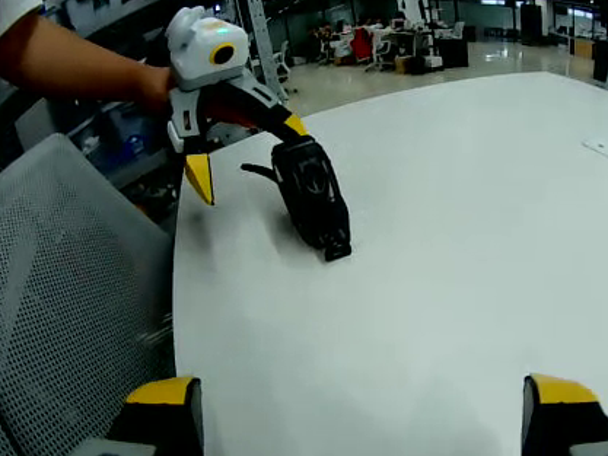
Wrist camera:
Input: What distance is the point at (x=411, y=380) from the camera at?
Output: Depth: 15.9cm.
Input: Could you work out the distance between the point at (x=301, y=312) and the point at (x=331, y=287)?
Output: About 3.2cm, straight-line.
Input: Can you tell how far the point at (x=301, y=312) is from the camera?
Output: I'd estimate 22.6cm.
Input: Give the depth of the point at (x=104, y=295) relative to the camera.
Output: I'd say 22.6cm.
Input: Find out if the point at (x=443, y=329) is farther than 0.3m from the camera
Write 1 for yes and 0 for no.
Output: 0
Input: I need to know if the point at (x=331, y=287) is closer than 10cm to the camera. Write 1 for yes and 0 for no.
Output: 0
